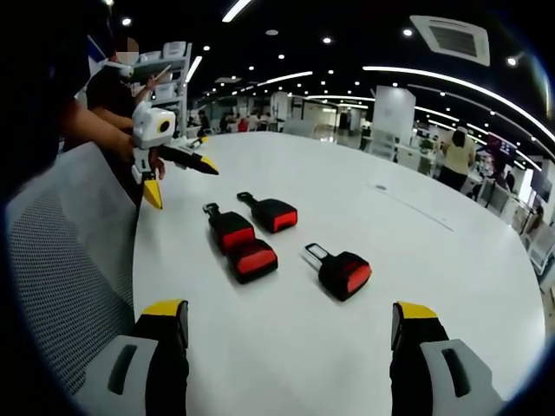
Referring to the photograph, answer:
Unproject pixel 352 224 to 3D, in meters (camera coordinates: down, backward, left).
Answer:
(0.019, -0.319, -0.125)

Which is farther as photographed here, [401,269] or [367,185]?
[367,185]

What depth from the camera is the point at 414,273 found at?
0.700 ft

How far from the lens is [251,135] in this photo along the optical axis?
1398mm

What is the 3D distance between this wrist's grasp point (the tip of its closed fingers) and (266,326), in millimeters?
57

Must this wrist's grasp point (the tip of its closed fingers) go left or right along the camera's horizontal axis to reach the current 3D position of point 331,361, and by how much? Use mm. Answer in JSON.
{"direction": "right", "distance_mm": 39}

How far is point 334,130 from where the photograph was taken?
18.197ft

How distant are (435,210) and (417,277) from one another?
34.6 cm

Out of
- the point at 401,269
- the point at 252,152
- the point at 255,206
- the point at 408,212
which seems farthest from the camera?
the point at 252,152

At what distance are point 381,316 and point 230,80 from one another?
704.0 cm

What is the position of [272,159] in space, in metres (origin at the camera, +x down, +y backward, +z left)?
(-0.211, -0.686, 0.043)

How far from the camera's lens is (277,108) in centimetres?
558.9

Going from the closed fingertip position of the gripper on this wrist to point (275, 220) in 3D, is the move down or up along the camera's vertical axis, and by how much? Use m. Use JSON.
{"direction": "up", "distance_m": 0.053}

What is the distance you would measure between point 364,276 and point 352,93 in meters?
6.694

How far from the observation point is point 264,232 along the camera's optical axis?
285 mm

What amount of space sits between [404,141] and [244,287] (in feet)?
16.517

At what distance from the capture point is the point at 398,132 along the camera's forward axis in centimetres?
367.5

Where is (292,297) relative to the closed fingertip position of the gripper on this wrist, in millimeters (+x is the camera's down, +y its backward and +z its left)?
(29, -61, -6)

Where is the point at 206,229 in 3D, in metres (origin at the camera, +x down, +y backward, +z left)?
(0.024, -0.282, 0.126)

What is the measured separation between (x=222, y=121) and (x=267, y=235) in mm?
6124

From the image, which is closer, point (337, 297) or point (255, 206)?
point (337, 297)

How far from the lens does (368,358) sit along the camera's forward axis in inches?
4.71

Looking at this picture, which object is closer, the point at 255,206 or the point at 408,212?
the point at 255,206

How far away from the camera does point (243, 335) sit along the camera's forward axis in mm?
142

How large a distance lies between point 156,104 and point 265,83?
5.317m

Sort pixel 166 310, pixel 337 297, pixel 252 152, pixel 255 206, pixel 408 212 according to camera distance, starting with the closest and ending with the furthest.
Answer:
pixel 166 310 < pixel 337 297 < pixel 255 206 < pixel 408 212 < pixel 252 152

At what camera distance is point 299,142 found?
3.753 feet
